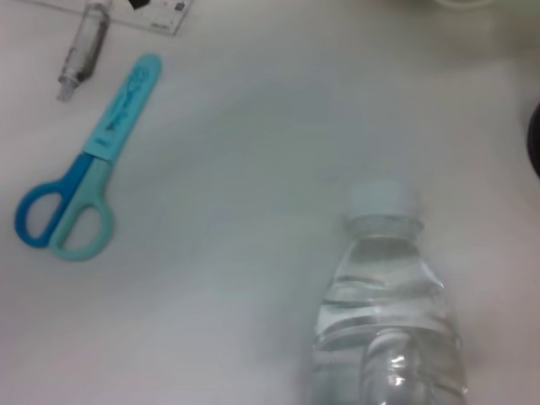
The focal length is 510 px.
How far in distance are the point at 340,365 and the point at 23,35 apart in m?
0.265

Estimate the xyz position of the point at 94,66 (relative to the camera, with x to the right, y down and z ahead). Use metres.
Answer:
(-0.106, -0.080, 0.300)

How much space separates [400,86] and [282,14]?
8.3 cm

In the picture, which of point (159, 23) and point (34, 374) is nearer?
point (34, 374)

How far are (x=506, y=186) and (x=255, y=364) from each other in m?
0.150

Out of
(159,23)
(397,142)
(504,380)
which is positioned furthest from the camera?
(159,23)

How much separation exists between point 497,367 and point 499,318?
0.071 ft

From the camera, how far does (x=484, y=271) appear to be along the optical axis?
0.798 ft

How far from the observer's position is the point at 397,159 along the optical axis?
0.265 m

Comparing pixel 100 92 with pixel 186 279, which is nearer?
pixel 186 279

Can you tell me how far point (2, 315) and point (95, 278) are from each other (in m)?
0.048

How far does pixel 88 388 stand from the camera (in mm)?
240

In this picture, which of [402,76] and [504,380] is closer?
[504,380]

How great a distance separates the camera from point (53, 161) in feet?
0.922

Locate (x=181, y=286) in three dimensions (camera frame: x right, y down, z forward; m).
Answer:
(-0.046, 0.041, 0.253)

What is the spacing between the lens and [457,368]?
0.748ft

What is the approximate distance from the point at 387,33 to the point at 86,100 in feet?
0.574

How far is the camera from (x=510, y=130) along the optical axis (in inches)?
10.44

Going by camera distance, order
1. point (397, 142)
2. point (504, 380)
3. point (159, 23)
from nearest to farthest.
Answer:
point (504, 380)
point (397, 142)
point (159, 23)

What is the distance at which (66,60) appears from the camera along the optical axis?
0.292m

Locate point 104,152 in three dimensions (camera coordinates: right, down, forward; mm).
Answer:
(-91, -27, 274)

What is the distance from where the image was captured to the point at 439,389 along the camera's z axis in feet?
0.714

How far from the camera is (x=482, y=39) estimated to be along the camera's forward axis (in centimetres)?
28.4
